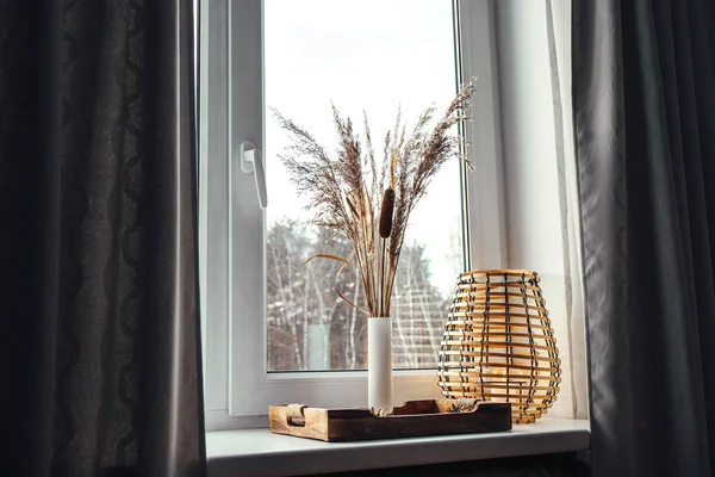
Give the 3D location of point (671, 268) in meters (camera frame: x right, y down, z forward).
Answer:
(0.61, 0.06, 1.53)

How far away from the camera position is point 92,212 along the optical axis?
3.52 feet

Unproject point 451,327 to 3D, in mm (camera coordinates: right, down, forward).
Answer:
(194, 184, 1650)

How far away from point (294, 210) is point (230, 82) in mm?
290

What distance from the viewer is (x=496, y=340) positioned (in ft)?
5.29

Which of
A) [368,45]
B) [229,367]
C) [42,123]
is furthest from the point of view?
[368,45]

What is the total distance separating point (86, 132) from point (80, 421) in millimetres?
385

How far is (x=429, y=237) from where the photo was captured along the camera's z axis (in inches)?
72.2

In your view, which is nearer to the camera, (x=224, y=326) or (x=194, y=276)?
(x=194, y=276)

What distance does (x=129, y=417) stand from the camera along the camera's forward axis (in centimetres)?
107

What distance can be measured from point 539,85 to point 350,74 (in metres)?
0.44

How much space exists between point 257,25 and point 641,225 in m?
0.88

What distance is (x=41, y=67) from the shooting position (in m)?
1.01

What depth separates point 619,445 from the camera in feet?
4.84

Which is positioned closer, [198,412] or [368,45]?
[198,412]

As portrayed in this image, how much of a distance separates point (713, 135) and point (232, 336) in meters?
1.08

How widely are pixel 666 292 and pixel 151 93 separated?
1.02 meters

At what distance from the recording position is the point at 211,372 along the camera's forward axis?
1.53 meters

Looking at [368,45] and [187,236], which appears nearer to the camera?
[187,236]

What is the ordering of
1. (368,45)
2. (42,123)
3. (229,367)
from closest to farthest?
(42,123), (229,367), (368,45)

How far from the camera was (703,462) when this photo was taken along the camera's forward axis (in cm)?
148

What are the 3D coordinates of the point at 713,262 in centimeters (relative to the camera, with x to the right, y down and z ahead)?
(74, 5, 166)

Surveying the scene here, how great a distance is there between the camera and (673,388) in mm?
1504
